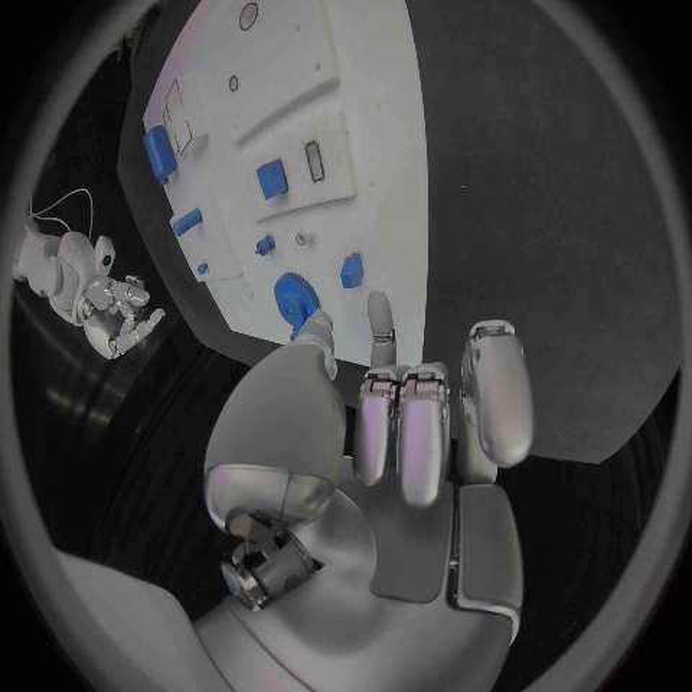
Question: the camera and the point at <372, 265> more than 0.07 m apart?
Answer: yes

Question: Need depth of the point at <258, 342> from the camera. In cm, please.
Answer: 36.5 cm

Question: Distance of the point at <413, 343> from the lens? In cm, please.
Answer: 19.4 cm

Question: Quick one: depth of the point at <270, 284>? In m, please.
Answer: 0.237 m

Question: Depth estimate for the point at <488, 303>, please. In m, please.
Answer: 0.137 m

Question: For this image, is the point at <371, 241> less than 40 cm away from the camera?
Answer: yes

